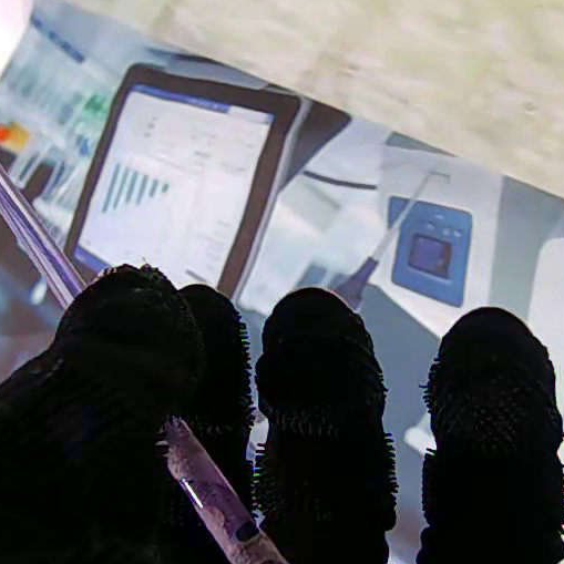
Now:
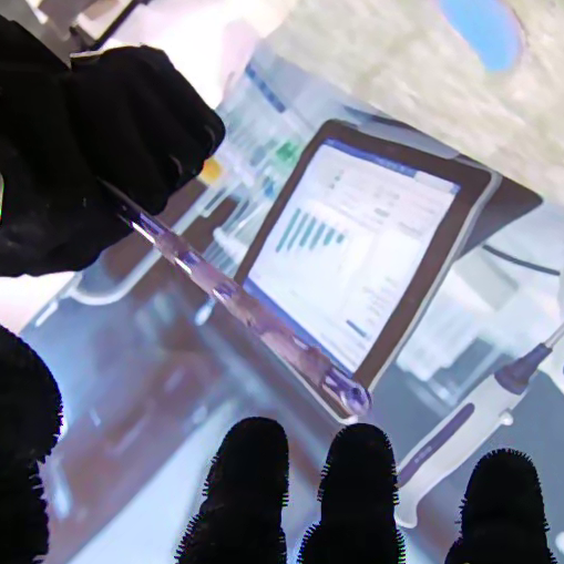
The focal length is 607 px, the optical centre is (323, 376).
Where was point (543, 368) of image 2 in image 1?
[373, 280]
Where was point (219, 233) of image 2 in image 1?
[40, 203]
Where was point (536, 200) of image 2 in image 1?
[345, 118]
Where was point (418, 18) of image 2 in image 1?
out of view
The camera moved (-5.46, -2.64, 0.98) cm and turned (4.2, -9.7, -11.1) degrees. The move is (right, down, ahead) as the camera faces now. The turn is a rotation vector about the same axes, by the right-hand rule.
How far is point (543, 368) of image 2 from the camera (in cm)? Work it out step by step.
Match in image 1: (373, 280)
Lens distortion: small
With the camera's turn undone = (373, 280) rotated by (-4.2, 9.7, 11.1) degrees = (491, 344)
Parallax in x = 491 − 543 = -52 px
Pixels from centre = 491 − 323 = 168 px
Depth = (focal length × move right − pixels from centre × move ahead) / parallax = (607 × (-5.46) − 168 × 0.98) / (-52) = (-3314.22 − 164.64) / (-52) = -3478.86 / (-52) = 66.9 cm
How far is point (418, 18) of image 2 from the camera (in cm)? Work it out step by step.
Match in image 1: out of view, so can't triangulate
Depth ≈ 50.6 cm
